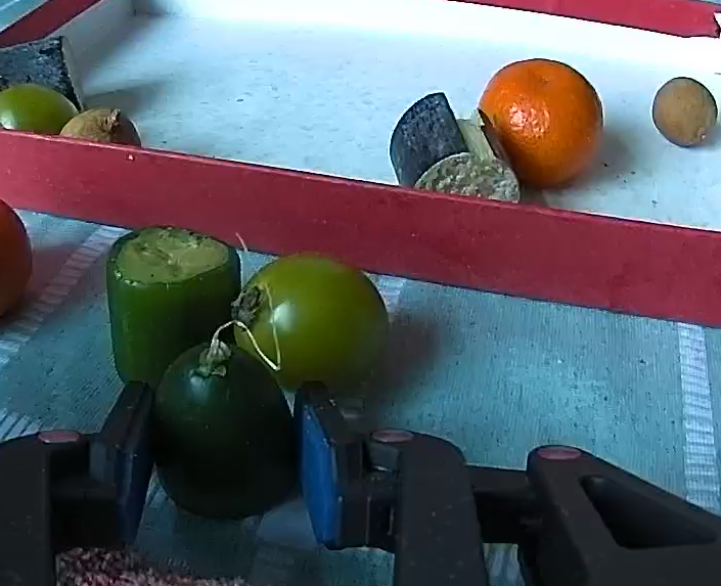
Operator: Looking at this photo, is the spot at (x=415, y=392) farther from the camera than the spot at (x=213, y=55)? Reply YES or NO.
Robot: NO.
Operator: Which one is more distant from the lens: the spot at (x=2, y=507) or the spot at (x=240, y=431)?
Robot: The spot at (x=240, y=431).
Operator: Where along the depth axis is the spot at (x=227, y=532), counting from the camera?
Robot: 15 cm.
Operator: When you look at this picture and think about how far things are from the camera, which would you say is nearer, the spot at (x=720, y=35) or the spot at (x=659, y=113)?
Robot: The spot at (x=659, y=113).
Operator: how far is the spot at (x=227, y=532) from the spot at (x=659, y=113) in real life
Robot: 22 cm.
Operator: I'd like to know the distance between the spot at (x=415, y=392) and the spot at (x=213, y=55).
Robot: 21 cm.
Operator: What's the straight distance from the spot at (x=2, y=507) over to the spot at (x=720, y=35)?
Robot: 36 cm.
